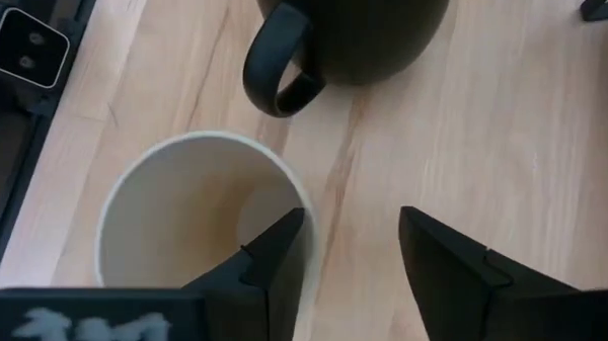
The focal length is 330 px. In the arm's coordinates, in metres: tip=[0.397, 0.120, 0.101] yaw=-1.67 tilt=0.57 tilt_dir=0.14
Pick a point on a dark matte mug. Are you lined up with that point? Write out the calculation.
Dark matte mug: pixel (354, 30)
Going straight down, the gripper lands at: (361, 225)
Gap right in the image: about 0.001 m
Gap up in the image: about 0.080 m
Image right, in the arm's axes = (cos(yaw), sin(yaw)) = (cos(-1.67), sin(-1.67)) = (-0.099, -0.995)
Image up, in the arm's axes = (-sin(yaw), cos(yaw)) = (0.995, -0.099)
Move = gap right * image right + gap up * image up = 0.001 * (-0.099, -0.995) + 0.080 * (0.995, -0.099) = (0.080, -0.009) m
Goal = tip + move = (0.397, 0.120) + (0.080, -0.009) = (0.477, 0.111) m
Distance to move = sqrt(0.080^2 + (-0.009)^2) = 0.081 m
Lined up (within 0.02 m)? 0.081 >= 0.02, so no
